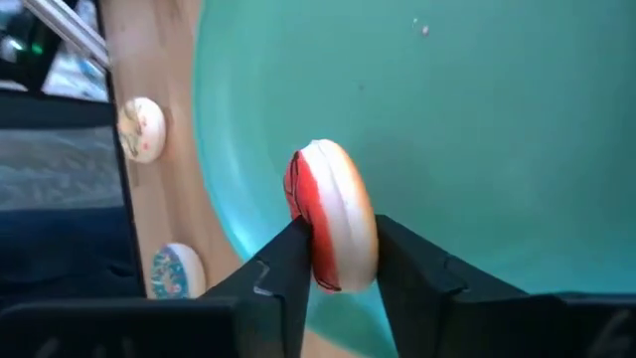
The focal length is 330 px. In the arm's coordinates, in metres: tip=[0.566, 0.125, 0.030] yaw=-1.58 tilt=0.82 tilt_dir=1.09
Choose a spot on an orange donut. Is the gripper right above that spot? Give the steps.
Orange donut: at (325, 192)
Spot straight below the gripper: (385, 225)
Gap right in the image ≈ 0.007 m (as if seen from straight overhead; perspective puts the point's pixel left of the landing spot)
Gap up in the image ≈ 0.015 m
Image right, in the arm's axes = (cos(yaw), sin(yaw)) = (cos(-1.58), sin(-1.58)) = (-0.009, -1.000)
Image up, in the arm's axes = (-sin(yaw), cos(yaw)) = (1.000, -0.009)
Move = gap right × image right + gap up × image up = 0.007 × (-0.009, -1.000) + 0.015 × (1.000, -0.009) = (0.015, -0.007) m
Goal = tip + move = (0.566, 0.125) + (0.015, -0.007) = (0.581, 0.118) m
Length of the move = √(0.015² + (-0.007)²) = 0.017 m
Lined up (within 0.02 m)? 0.017 < 0.02, so yes
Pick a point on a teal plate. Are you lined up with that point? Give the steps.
Teal plate: at (478, 113)
Spot straight below the gripper: (385, 225)
Gap right in the image ≈ 0.033 m
Gap up in the image ≈ 0.039 m
Image right, in the arm's axes = (cos(yaw), sin(yaw)) = (cos(-1.58), sin(-1.58)) = (-0.009, -1.000)
Image up, in the arm's axes = (-sin(yaw), cos(yaw)) = (1.000, -0.009)
Move = gap right × image right + gap up × image up = 0.033 × (-0.009, -1.000) + 0.039 × (1.000, -0.009) = (0.039, -0.033) m
Goal = tip + move = (0.566, 0.125) + (0.039, -0.033) = (0.605, 0.092) m
Length of the move = √(0.039² + (-0.033)²) = 0.051 m
Lined up (within 0.02 m)? 0.051 ≥ 0.02, so no
